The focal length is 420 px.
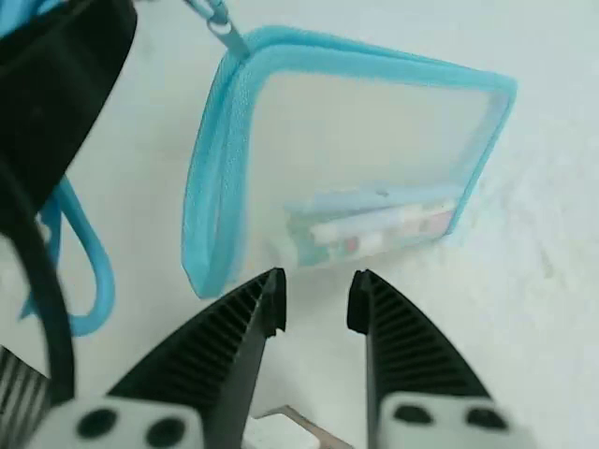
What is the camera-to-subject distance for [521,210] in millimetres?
318

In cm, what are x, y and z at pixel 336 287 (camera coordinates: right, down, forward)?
(2.5, 5.5, 36.7)

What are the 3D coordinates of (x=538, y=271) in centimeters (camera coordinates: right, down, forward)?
(16.5, 3.3, 30.3)

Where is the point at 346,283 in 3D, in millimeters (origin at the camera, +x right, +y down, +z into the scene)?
(33, 51, 364)

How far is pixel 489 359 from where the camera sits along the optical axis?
302mm

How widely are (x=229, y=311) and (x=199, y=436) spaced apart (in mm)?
40

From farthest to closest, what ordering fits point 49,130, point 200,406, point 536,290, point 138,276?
point 138,276 > point 536,290 > point 49,130 > point 200,406

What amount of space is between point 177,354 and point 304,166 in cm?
32.8

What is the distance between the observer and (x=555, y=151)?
12.56 inches

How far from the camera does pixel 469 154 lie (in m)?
0.345

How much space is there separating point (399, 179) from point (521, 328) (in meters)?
0.149

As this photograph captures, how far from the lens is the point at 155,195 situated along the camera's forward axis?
0.480 m

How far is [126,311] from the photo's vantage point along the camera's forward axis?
18.07 inches

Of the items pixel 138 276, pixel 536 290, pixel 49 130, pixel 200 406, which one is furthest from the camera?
pixel 138 276

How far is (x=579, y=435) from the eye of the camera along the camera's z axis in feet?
0.885

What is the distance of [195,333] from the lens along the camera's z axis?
0.323 feet

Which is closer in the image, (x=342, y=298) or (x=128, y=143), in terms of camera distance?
(x=342, y=298)

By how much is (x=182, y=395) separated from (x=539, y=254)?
11.61 inches

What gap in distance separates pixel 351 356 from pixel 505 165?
0.196 meters

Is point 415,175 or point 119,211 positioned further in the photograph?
point 119,211

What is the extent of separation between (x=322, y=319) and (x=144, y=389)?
0.291 metres

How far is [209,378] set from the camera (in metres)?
0.086

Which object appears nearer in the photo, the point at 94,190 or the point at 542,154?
the point at 542,154
